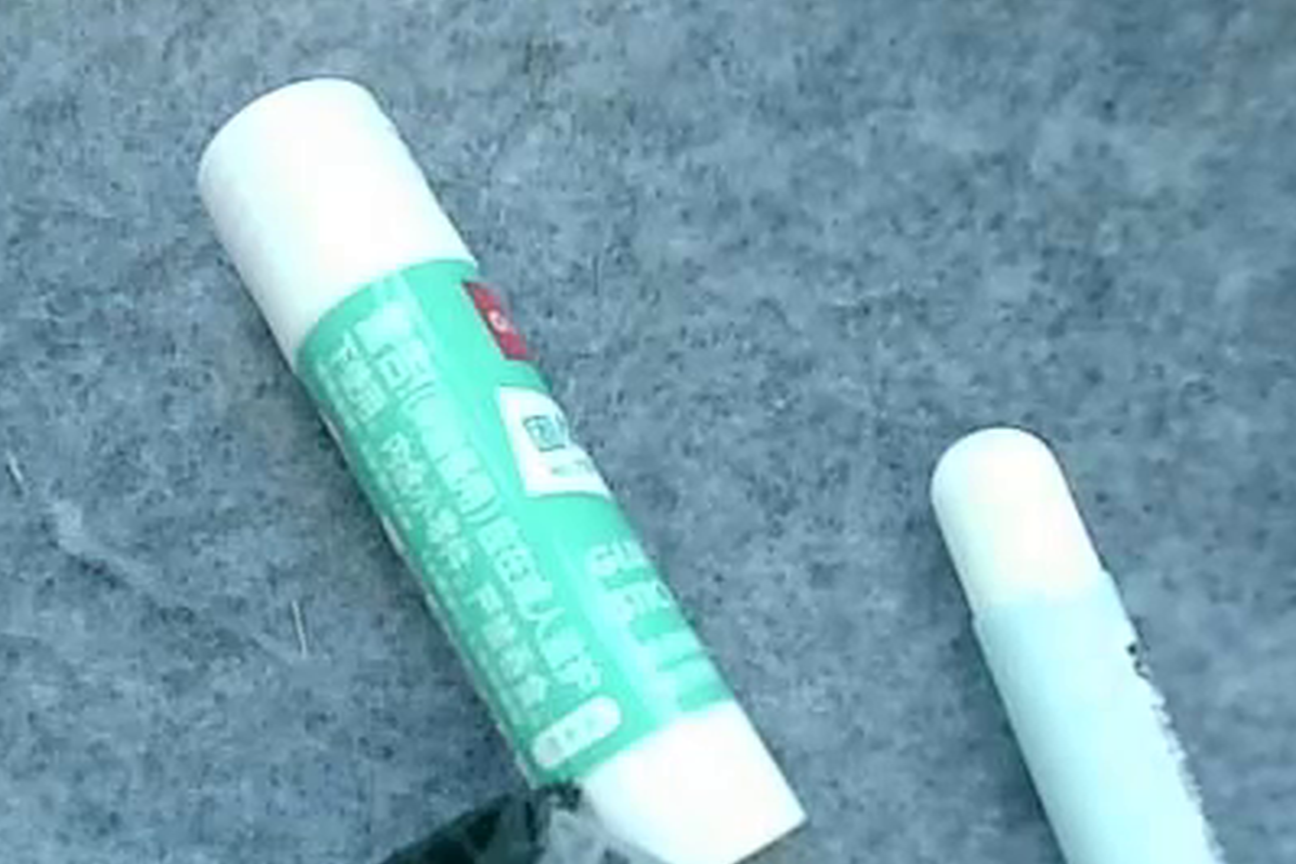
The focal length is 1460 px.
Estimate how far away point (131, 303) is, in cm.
16.0
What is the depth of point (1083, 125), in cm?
13.9
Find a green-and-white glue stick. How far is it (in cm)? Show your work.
Position in the image: (602, 690)
Edges: (398, 540), (571, 437)
Apparent size = sqrt((571 - 398)**2 + (540 - 437)**2) = 201 px
True size ~ 1.9 cm
Distance from the camera = focal length * true size / apparent size = 1460 * 1.9 / 201 = 13.8 cm
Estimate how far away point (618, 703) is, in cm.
12.9
